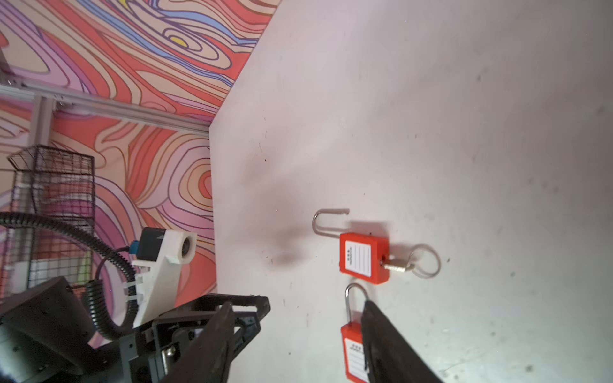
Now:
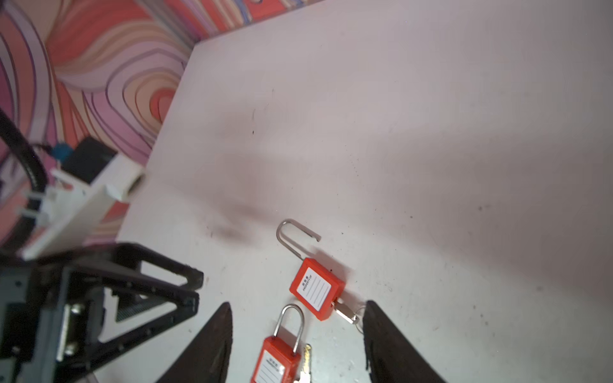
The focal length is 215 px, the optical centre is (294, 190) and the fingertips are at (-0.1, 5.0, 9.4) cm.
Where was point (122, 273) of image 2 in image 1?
[192, 315]
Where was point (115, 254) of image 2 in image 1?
[193, 305]
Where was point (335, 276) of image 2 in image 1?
[375, 236]
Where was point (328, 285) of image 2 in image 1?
[368, 247]
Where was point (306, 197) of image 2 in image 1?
[322, 183]
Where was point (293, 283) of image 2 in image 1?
[340, 263]
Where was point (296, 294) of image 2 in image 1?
[347, 272]
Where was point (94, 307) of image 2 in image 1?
[181, 347]
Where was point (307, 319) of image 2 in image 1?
[370, 291]
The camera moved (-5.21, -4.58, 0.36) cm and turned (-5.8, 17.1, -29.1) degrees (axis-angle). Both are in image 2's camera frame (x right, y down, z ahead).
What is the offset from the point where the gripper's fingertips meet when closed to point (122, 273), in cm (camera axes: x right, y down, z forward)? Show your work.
Same point in image 1: (192, 315)
Lens distortion: small
Corrected for the turn = (192, 315) rotated by (5.8, -17.1, 29.1) degrees = (48, 221)
Disparity in x = 48 - 122 = -74 px
Pixels from centre = 48 - 294 = -246 px
Depth = (focal length * move right - pixels from centre * move ahead) / disparity = (215 * (-5.21) - (-246) * 0.36) / (-74) = (-1120.15 - (-88.56)) / (-74) = -1031.59 / (-74) = 13.9 cm
Right of the camera ≈ -11.1 cm
Down from the camera ≈ 5.0 cm
Offset = (right, down, depth) - fingertips = (-11.1, 5.0, 13.9) - (-0.1, 5.0, 9.4) = (-11.0, 0.0, 4.5) cm
Between the fingers? no
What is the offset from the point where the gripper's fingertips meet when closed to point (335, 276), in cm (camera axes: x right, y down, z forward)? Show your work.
Same point in image 1: (375, 236)
Lens distortion: small
Corrected for the turn = (375, 236) rotated by (5.8, -17.1, 29.1) degrees = (284, 228)
Disparity in x = 284 - 335 = -51 px
Pixels from centre = 284 - 294 = -10 px
Depth = (focal length * move right - pixels from centre * move ahead) / disparity = (215 * (-5.21) - (-10) * 0.36) / (-51) = (-1120.15 - (-3.6)) / (-51) = -1116.55 / (-51) = 21.9 cm
Right of the camera ≈ 4.2 cm
Down from the camera ≈ 8.2 cm
Offset = (right, down, depth) - fingertips = (4.2, 8.2, 21.9) - (-0.1, 5.0, 9.4) = (4.3, 3.2, 12.5) cm
Between the fingers? no
